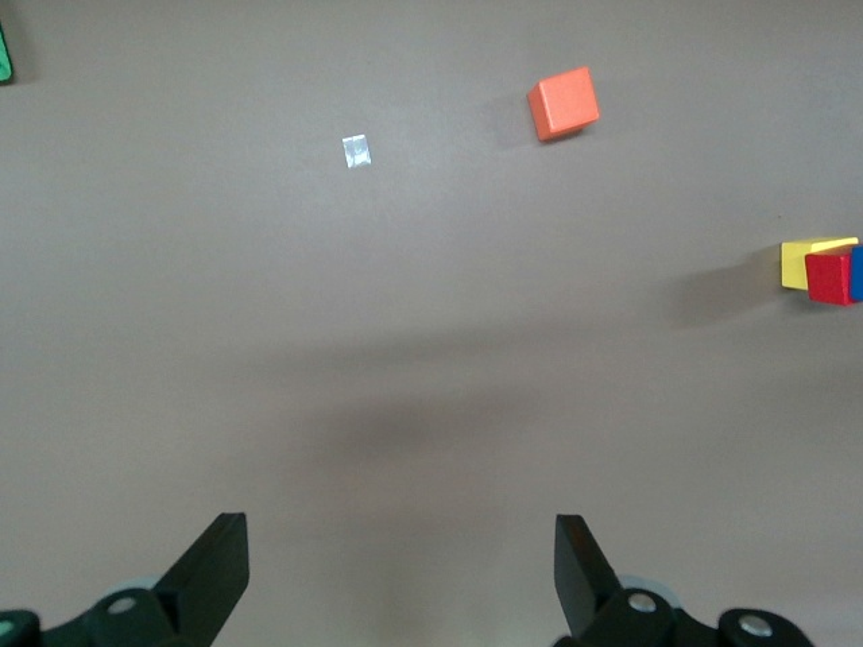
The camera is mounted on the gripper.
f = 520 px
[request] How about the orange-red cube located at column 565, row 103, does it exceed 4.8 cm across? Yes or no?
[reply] Yes
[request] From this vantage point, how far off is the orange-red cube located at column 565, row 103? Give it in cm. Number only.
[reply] 49.2
